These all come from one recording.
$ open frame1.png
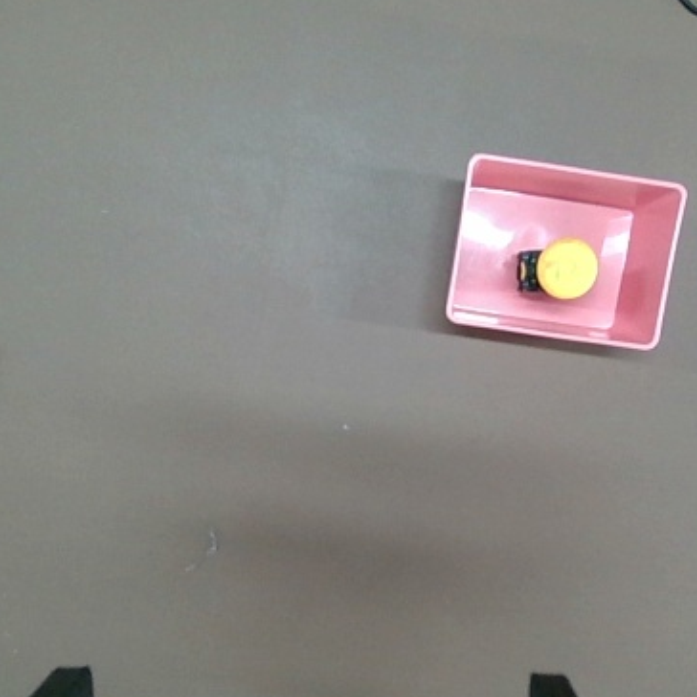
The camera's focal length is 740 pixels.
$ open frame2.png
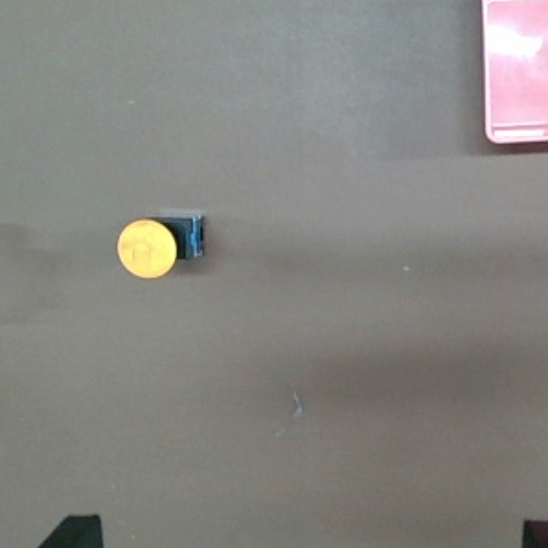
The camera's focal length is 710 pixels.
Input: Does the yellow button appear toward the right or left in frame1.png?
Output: right
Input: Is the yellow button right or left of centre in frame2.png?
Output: left
